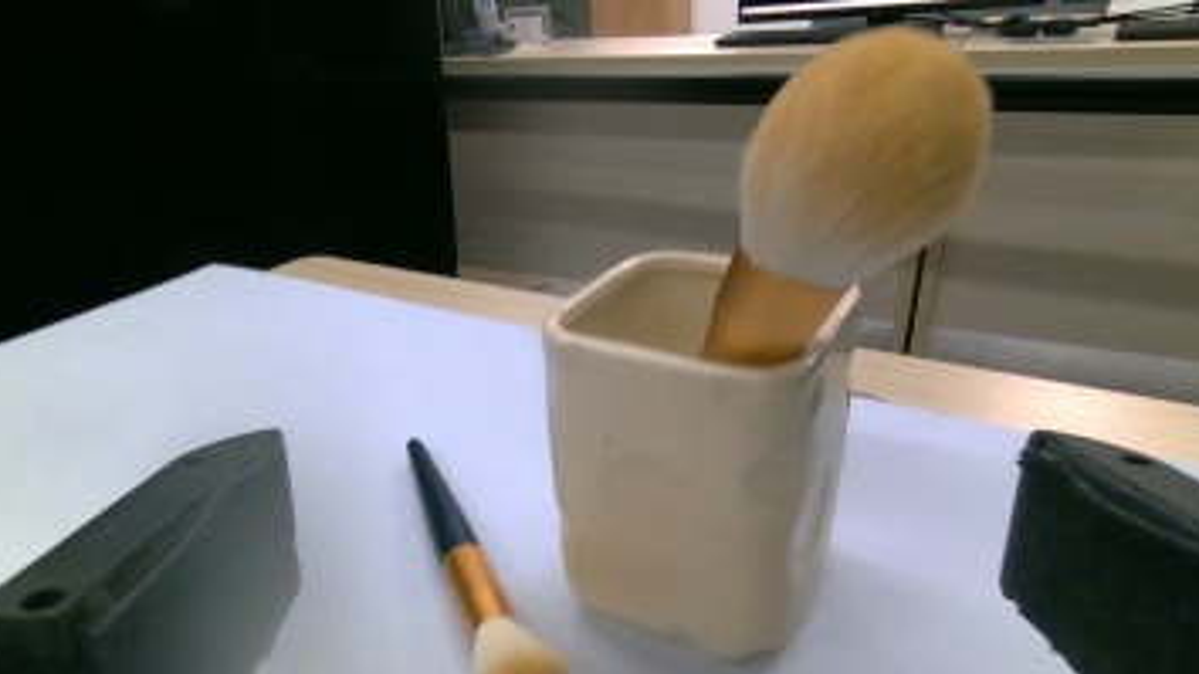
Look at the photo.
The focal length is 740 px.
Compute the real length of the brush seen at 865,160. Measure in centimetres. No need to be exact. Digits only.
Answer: 7
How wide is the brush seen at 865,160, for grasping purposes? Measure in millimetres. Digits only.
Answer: 39
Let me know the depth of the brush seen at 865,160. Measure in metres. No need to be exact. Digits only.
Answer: 0.14
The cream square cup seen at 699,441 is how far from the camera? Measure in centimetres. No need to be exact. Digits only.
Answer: 20
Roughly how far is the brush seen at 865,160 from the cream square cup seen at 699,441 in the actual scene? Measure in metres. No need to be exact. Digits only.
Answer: 0.08
